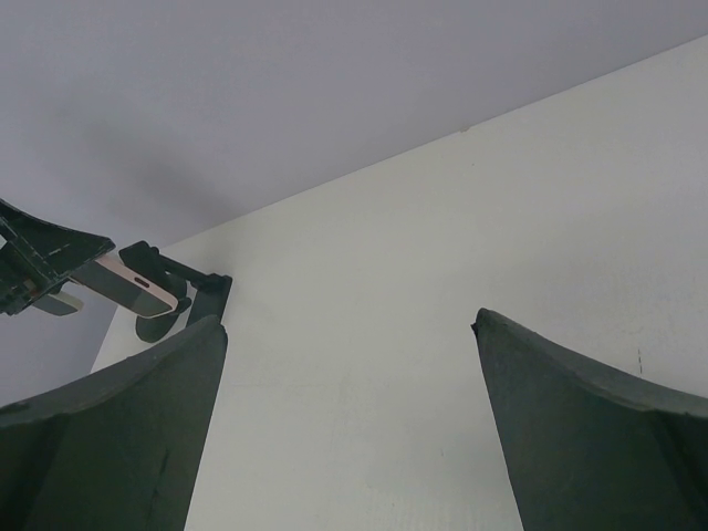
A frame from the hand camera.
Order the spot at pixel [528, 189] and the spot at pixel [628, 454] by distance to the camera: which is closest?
the spot at pixel [628, 454]

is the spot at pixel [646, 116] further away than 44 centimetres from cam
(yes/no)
no

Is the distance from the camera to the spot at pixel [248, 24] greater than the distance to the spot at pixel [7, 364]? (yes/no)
no

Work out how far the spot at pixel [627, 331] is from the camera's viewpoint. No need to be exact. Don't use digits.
twenty-six centimetres

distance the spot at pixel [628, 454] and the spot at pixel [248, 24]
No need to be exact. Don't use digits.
forty-two centimetres

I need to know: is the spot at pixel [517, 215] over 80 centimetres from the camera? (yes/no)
no

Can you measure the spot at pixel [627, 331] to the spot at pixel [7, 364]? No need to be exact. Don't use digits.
eighty-nine centimetres

